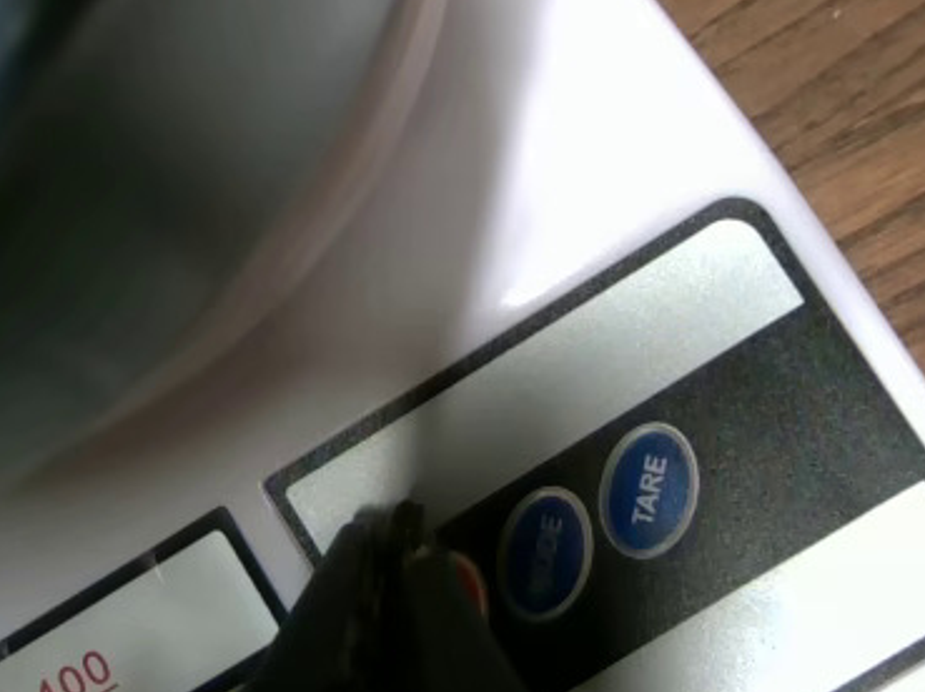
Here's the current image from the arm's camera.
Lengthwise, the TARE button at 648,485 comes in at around 1.5 centimetres.
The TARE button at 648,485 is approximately 1.1 centimetres in width.
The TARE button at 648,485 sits 9.5 centimetres from the camera.
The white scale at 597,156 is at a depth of 9.9 centimetres.
